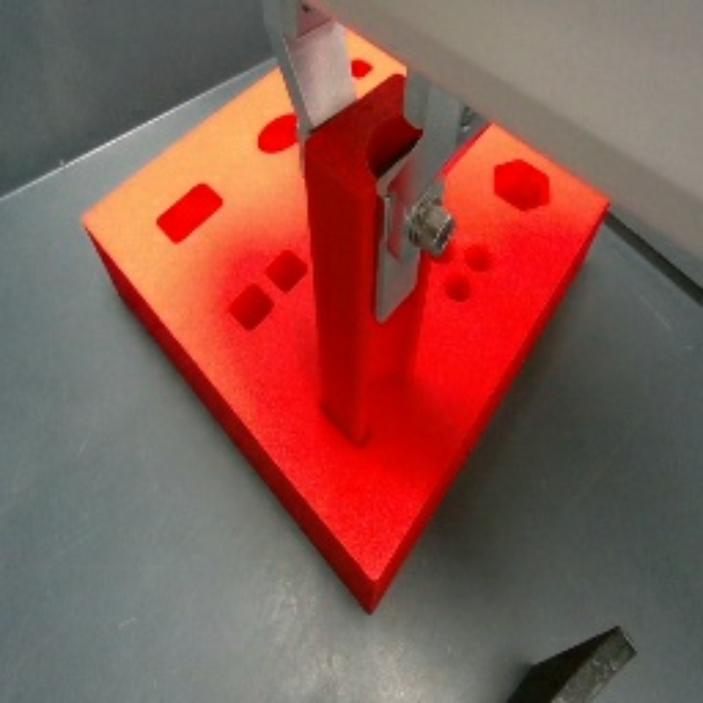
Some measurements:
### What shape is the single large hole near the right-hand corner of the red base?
A hexagon

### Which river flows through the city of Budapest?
The Danube

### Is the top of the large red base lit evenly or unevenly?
Unevenly

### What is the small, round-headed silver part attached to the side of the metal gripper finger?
It is a metal screw or bolt.

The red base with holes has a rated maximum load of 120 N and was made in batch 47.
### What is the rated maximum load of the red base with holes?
The red base has a rated maximum load of 120 N.

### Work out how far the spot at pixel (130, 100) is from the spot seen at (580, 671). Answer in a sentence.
The direct distance between the spot at pixel (130, 100) and the spot seen at (580, 671) works out to 0.414m.

